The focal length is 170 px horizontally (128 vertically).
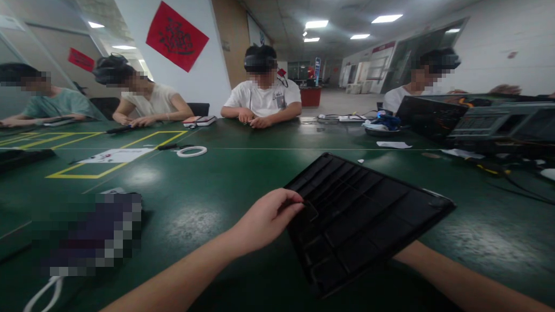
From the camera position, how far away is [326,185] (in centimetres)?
26.7

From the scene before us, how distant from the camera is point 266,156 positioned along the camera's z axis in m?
0.669

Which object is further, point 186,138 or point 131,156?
point 186,138

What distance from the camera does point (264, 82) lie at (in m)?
1.137

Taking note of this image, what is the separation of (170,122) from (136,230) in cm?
120.5

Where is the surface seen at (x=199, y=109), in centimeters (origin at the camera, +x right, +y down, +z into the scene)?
(-69.1, -54.1, 150.0)

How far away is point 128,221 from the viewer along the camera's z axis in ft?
1.122

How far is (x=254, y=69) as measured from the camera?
1047mm

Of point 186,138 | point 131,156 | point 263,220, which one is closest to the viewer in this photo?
point 263,220

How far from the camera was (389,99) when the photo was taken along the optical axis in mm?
1388

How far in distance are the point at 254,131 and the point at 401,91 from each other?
125.7cm

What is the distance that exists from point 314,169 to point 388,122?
2.077 feet

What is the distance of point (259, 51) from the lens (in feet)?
3.242

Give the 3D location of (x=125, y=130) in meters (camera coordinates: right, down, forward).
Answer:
(-0.990, -0.220, 1.088)

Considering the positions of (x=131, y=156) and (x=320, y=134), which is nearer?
(x=131, y=156)

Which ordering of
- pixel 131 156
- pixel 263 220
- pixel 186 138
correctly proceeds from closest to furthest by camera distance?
pixel 263 220, pixel 131 156, pixel 186 138

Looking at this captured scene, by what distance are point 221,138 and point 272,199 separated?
72.3 cm

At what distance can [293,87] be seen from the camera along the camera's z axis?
1211mm

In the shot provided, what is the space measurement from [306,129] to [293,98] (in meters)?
0.402

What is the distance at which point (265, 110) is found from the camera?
125.4cm

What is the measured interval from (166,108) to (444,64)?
192.5 cm

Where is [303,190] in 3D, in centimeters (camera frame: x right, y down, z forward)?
(4.8, 8.3, 30.0)
